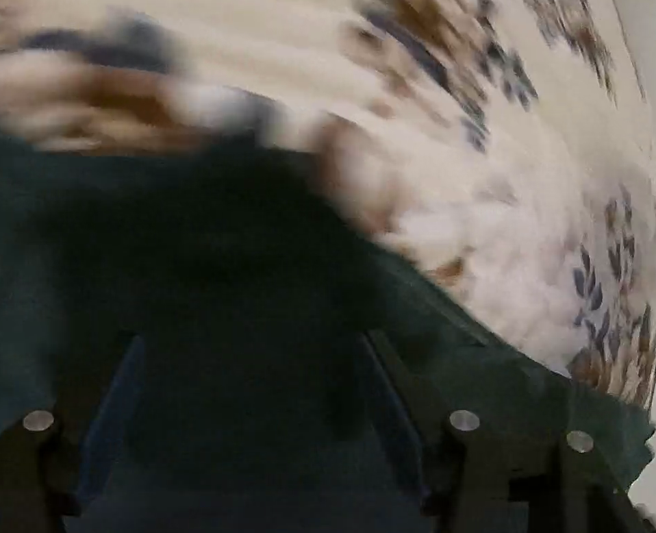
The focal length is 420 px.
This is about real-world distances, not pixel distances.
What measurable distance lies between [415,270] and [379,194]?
43 mm

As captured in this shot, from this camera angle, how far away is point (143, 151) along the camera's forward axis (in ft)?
0.475

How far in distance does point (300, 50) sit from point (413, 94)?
7.4 centimetres

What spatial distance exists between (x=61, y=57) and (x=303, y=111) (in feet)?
0.362

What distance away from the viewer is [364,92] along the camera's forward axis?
204 mm

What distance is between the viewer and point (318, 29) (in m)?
0.190

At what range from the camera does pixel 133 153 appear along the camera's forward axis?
0.143 m

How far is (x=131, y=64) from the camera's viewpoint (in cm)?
14.1

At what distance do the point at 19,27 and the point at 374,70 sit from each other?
0.178 metres

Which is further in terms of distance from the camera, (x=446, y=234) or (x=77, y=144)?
(x=446, y=234)

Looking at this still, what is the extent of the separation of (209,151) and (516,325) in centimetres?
21.8

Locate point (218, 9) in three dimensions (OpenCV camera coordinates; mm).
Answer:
(-47, -118, 162)

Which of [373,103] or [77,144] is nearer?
[77,144]

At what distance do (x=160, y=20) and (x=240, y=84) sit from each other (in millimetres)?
47

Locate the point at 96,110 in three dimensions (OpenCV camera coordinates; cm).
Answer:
(-8.8, -5.9, 13.4)

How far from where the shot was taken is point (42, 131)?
123 mm

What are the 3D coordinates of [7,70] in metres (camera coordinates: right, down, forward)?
(-0.123, -0.075, 0.114)

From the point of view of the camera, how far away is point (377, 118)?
208 millimetres

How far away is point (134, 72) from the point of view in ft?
0.465

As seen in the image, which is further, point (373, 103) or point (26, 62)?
point (373, 103)

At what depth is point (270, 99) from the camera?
6.85 inches
